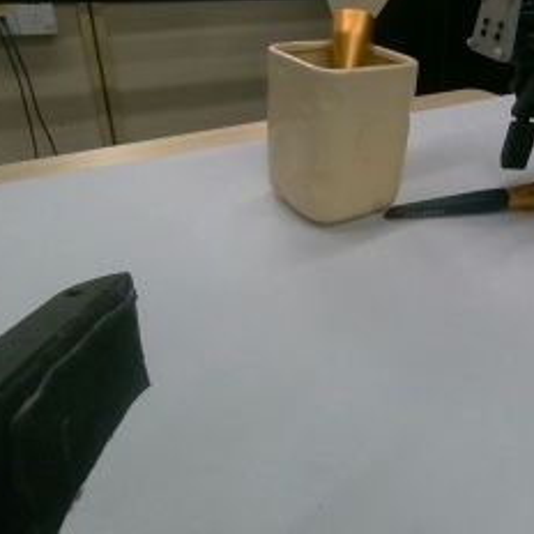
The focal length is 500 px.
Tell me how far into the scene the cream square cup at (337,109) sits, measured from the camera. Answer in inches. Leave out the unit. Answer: 11.9
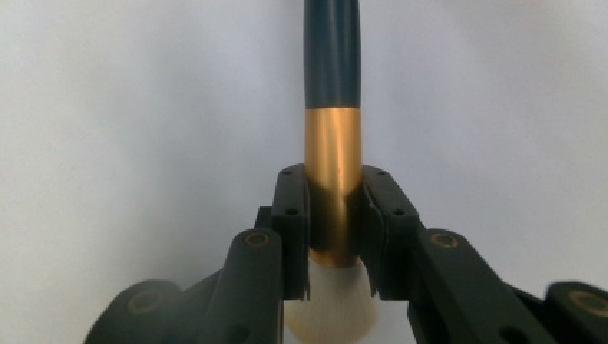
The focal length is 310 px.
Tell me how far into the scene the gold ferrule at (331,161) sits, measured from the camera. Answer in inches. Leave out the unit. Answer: 3.0
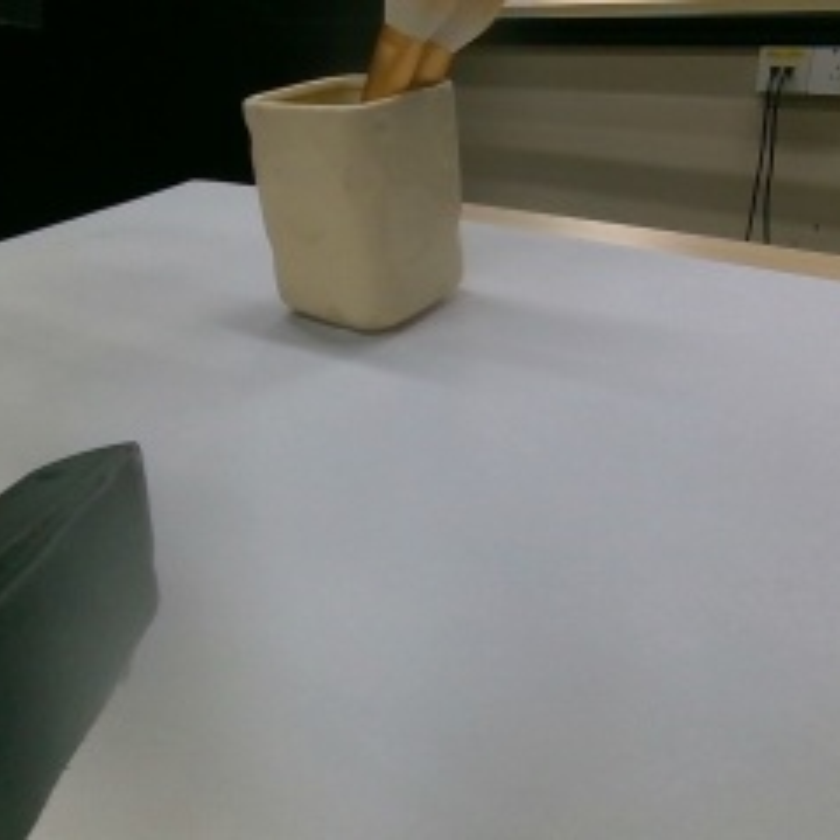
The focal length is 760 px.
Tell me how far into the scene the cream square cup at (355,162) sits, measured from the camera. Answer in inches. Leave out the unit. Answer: 13.0
